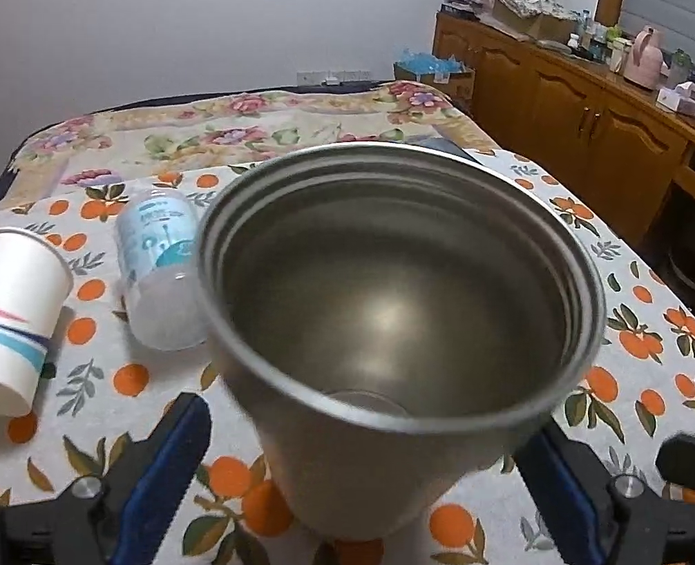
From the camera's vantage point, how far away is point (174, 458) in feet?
0.294

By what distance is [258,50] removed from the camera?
184.3 cm

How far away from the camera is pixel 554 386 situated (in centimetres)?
6.4

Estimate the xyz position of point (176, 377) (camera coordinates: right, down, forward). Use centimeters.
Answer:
(-9.0, 5.0, 20.6)

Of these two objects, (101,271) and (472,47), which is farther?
(472,47)

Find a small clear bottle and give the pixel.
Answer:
[160, 268]

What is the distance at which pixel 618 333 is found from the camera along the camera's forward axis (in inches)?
10.09

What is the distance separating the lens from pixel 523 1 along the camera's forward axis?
1401 mm

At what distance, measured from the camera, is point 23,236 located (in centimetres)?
18.2

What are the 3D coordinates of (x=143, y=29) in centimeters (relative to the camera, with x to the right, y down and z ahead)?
(-95.8, -117.5, 154.9)

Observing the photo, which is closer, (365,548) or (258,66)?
(365,548)

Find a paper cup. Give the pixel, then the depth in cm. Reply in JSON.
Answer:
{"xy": [8, 323], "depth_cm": 15.7}

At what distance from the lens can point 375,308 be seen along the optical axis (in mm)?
133

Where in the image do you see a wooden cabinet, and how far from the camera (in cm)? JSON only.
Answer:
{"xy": [606, 137], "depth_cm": 122.3}

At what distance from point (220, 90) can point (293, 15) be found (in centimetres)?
53.0

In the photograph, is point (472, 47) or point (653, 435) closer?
point (653, 435)

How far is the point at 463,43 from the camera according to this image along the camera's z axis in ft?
6.029

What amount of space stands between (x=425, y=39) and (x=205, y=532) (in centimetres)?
246.6

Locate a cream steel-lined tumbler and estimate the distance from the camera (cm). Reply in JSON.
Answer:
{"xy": [398, 351], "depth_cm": 13.5}

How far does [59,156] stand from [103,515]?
1.149 metres

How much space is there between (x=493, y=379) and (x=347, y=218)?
6.3cm
